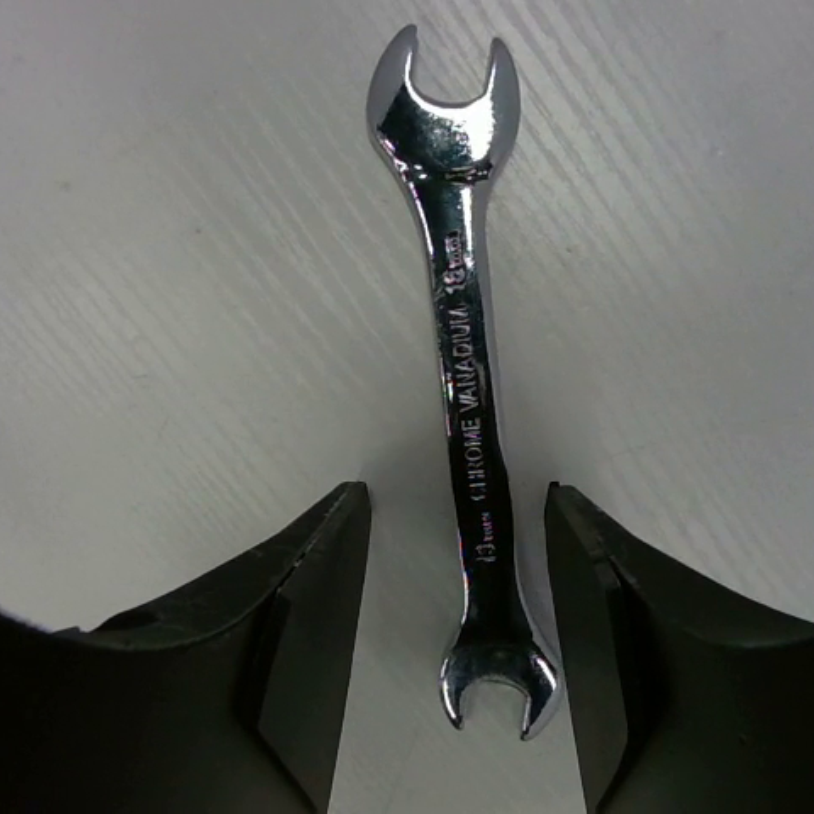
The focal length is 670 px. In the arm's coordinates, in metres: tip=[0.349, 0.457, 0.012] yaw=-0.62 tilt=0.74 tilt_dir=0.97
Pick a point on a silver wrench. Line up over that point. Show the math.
Silver wrench: pixel (446, 151)
Where the gripper would land: (453, 497)
Gap right in the picture ≈ -0.001 m
Gap up in the picture ≈ 0.073 m
Picture right, in the arm's axes = (cos(yaw), sin(yaw)) = (cos(-0.62), sin(-0.62)) = (0.814, -0.581)
Picture up, in the arm's axes = (-sin(yaw), cos(yaw)) = (0.581, 0.814)
Move = gap right × picture right + gap up × picture up = -0.001 × (0.814, -0.581) + 0.073 × (0.581, 0.814) = (0.042, 0.060) m
Goal = tip + move = (0.349, 0.457) + (0.042, 0.060) = (0.391, 0.517) m
Length of the move = √(0.042² + 0.060²) = 0.073 m
Lined up before moving (within 0.02 m)? 0.073 ≥ 0.02, so no
